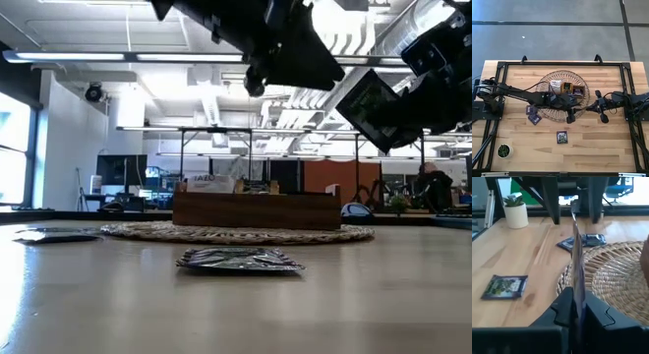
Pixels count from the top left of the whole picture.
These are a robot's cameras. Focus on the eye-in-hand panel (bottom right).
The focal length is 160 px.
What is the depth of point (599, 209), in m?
0.115
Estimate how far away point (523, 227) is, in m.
0.564
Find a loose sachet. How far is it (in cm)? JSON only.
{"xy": [506, 286], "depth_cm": 31.2}
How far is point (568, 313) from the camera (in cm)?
6.8
